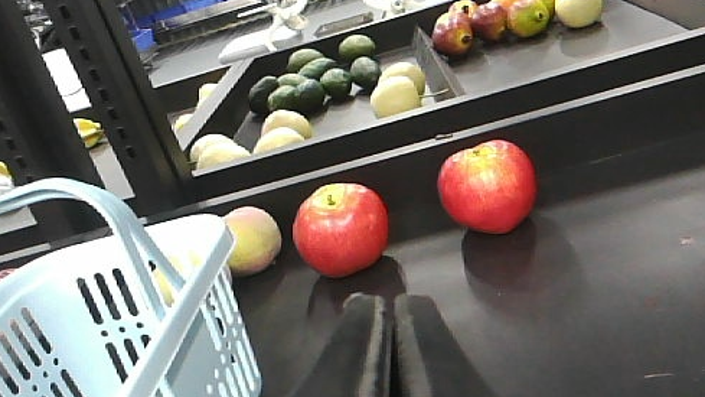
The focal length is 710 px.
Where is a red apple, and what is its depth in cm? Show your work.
Location: (340, 221)
Opposite edges: (293, 230), (388, 230)
Size in pixels = 388 - 293 = 95 px
Real size ≈ 9.6 cm
Distance from the camera = focal length · real size / size in pixels = 710 · 9.6 / 95 = 71.7 cm
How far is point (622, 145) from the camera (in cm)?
79.8
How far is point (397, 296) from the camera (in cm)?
67.1
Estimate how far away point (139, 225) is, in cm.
42.8
